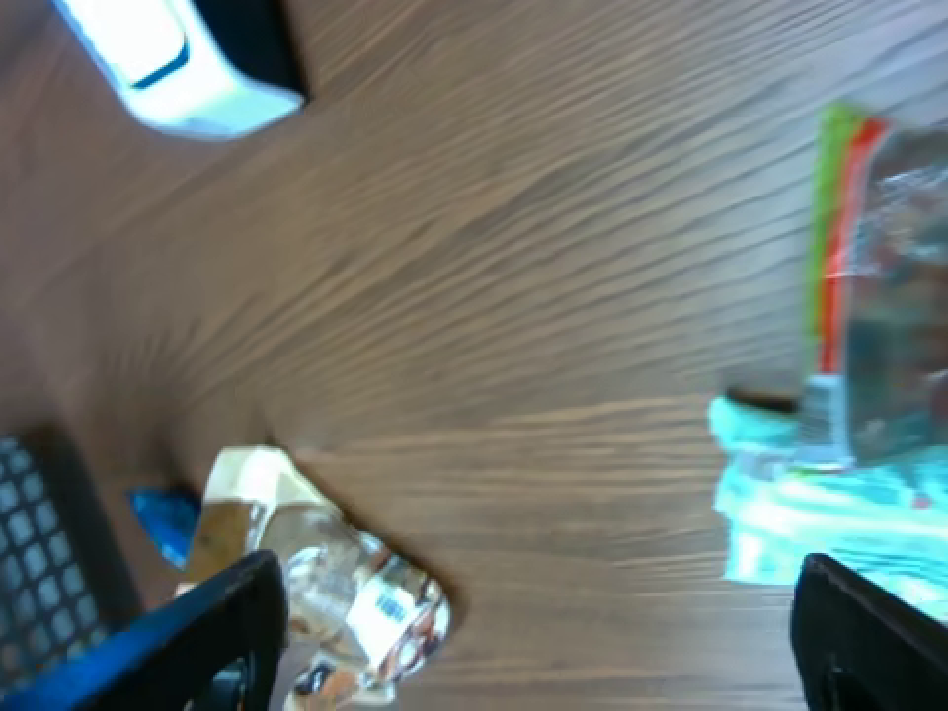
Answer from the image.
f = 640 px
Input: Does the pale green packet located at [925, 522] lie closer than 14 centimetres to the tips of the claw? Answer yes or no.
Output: no
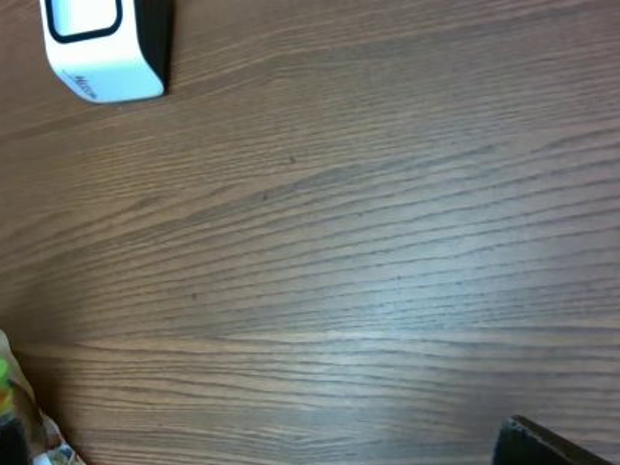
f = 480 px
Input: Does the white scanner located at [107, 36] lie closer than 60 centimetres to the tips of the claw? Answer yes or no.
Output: yes
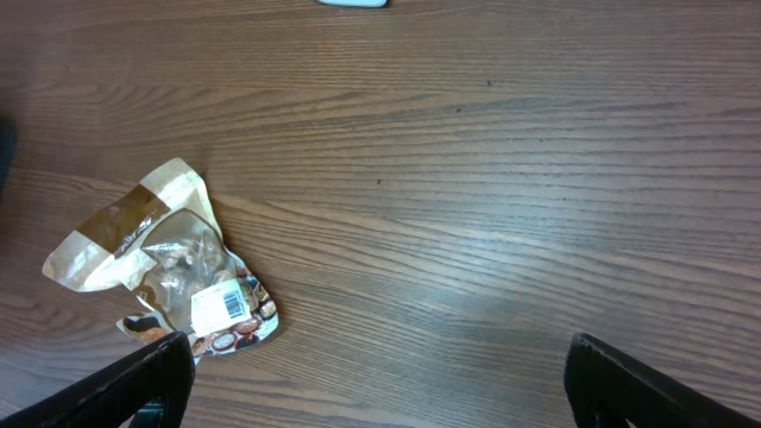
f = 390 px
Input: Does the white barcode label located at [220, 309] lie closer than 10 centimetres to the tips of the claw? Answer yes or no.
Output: no
